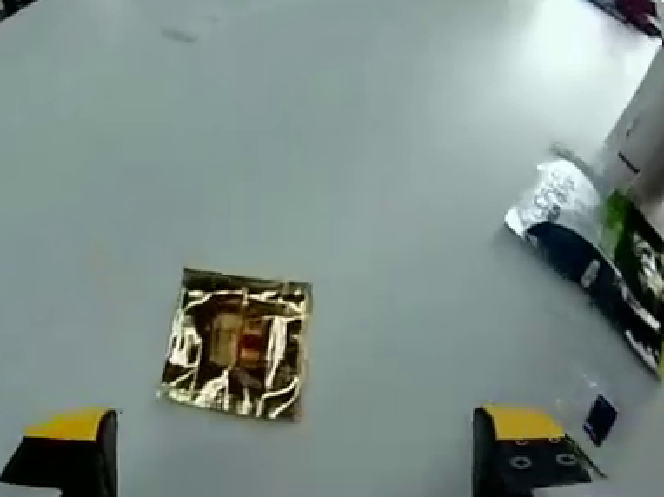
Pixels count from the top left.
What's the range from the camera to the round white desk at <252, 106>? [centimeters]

Roughly 24.2cm.

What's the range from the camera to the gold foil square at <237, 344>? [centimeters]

Roughly 15.7cm.

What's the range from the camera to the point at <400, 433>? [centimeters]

Roughly 14.2cm.

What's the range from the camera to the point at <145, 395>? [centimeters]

Roughly 14.0cm.

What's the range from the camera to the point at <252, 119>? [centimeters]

Roughly 23.5cm.

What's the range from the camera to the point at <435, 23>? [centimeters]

Roughly 34.9cm.

